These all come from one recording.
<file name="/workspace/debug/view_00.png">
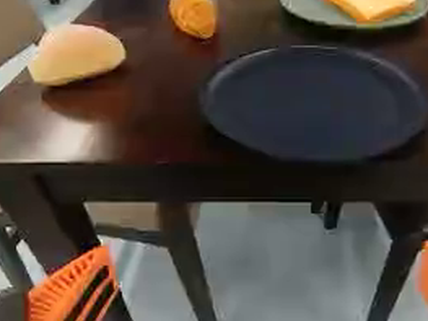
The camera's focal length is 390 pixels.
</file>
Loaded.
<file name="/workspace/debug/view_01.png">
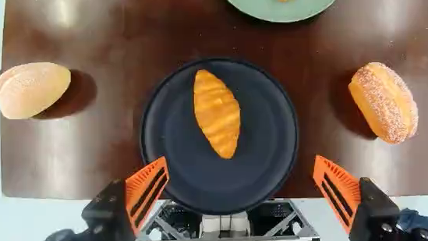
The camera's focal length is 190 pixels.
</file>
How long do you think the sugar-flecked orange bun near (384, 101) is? 13.4 cm
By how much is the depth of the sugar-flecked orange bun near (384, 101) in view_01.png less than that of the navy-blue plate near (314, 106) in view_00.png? 16.1 cm
